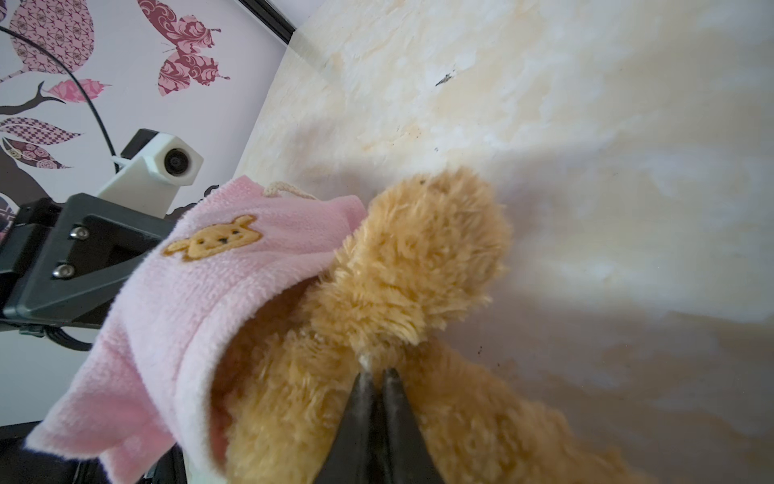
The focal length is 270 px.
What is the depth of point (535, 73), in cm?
15.5
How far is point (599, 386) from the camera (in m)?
0.10
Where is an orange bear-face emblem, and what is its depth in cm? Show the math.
Location: (214, 241)
Edge pixels: (163, 255), (250, 228)
Size in pixels = sqrt((250 - 163)^2 + (255 - 228)^2) = 91 px
Physical size ≈ 3.5 cm
Distance from the camera = focal length * physical size / size in pixels = 270 * 3.5 / 91 = 10.4 cm
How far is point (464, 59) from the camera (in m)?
0.20
